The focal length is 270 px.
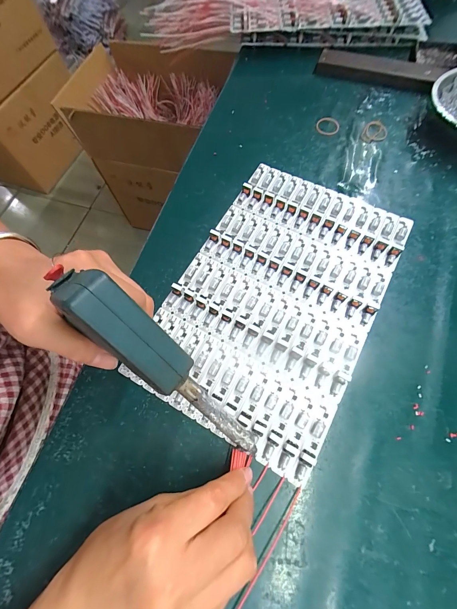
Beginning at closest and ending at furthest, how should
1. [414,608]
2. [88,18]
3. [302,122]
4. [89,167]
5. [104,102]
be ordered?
1. [414,608]
2. [302,122]
3. [104,102]
4. [89,167]
5. [88,18]

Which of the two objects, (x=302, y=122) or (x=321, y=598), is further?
(x=302, y=122)

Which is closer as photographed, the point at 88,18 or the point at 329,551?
the point at 329,551

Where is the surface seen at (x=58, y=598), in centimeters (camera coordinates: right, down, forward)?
(-10.4, 18.0, 16.7)

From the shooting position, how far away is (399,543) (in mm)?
208

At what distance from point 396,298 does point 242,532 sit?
0.245 meters

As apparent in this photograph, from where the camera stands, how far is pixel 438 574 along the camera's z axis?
20.0cm

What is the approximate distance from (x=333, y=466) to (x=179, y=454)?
0.131 meters

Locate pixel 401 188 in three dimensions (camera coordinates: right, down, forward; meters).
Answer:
(0.210, -0.141, 0.331)

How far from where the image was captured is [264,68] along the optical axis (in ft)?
1.453

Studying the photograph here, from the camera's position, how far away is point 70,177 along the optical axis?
131.7 cm

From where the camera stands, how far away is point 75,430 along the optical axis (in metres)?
0.247

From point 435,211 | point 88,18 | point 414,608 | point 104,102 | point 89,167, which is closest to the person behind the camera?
point 414,608

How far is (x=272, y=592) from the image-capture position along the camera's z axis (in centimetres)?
20.0

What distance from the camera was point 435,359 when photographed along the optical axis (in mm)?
253

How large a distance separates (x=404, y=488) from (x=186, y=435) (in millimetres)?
183

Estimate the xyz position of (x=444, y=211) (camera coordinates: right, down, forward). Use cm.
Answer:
(24.8, -10.7, 31.3)

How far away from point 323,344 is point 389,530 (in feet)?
0.489

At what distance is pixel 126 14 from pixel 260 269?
203.0 cm

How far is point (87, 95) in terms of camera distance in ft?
2.811

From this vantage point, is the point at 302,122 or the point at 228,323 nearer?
the point at 228,323

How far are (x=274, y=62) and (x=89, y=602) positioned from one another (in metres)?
0.660

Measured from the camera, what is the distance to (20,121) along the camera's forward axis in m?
1.091
